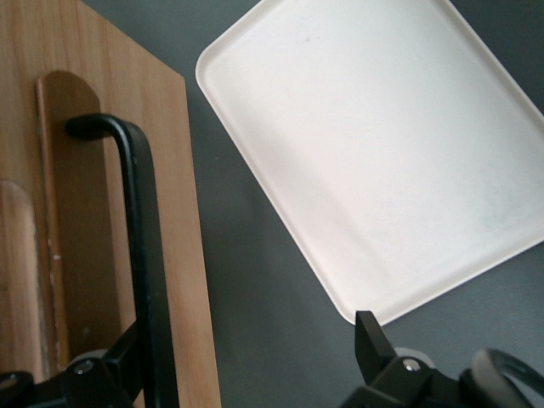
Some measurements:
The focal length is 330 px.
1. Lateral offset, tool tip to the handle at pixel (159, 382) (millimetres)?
left by 33
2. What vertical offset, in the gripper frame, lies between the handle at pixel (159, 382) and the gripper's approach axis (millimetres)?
down by 8
